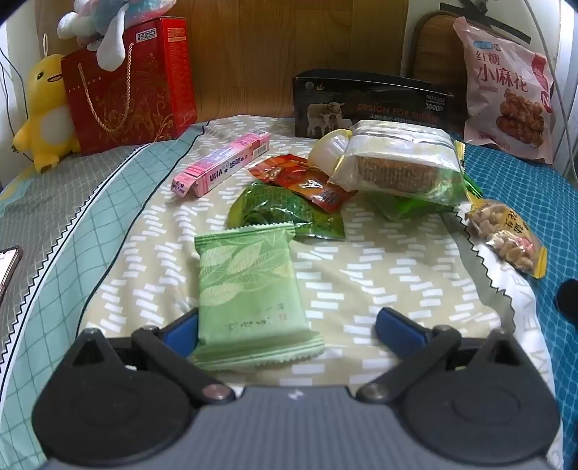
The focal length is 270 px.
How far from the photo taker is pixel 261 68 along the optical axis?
1.331ft

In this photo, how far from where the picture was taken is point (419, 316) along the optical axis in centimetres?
13.6

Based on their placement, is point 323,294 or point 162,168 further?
point 162,168

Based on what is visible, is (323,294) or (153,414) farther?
(323,294)

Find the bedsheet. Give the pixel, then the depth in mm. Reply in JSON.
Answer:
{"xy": [379, 274], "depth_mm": 158}

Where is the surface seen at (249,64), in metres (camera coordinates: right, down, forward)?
(-0.084, -0.332, 0.402)

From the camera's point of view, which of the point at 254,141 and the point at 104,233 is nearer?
the point at 104,233

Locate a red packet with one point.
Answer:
[307, 180]

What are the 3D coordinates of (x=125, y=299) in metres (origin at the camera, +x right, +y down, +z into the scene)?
(-0.105, 0.032, 0.139)

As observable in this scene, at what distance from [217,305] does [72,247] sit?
0.169m

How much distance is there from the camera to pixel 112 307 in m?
0.135

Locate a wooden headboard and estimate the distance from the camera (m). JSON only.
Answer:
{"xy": [260, 54], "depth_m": 0.388}

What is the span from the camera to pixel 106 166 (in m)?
0.270

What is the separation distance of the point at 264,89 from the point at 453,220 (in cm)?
40.6

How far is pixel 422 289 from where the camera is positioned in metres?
0.148

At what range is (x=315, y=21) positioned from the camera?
1.099 feet

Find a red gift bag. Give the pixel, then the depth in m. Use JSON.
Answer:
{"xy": [122, 97], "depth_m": 0.333}

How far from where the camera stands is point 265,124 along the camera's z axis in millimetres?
337

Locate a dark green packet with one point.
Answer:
(285,213)

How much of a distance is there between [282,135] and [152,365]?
0.982ft

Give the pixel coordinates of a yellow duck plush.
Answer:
[43, 108]

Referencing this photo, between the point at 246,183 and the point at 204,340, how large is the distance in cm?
15.7

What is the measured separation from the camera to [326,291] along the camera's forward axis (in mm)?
147
